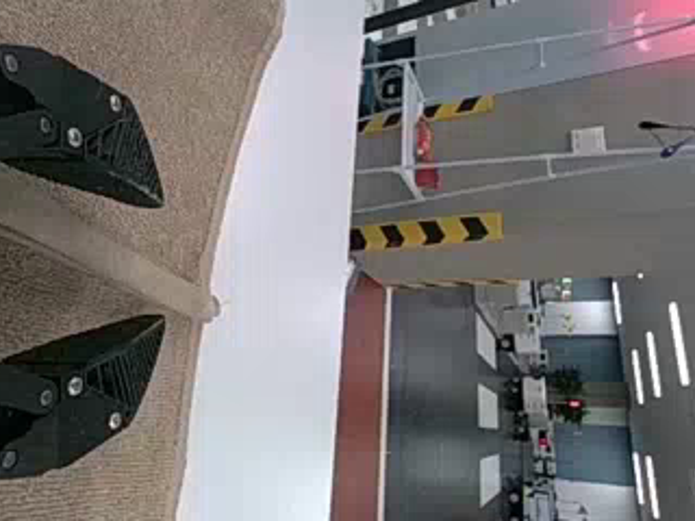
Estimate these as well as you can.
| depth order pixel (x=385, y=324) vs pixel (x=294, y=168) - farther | pixel (x=385, y=324) |
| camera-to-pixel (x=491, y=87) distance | 2.3 m |
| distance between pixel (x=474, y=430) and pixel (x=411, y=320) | 2.9 m |
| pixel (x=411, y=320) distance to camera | 3.7 m |
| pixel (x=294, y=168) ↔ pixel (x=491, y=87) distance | 2.2 m |
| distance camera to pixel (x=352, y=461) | 2.6 m |
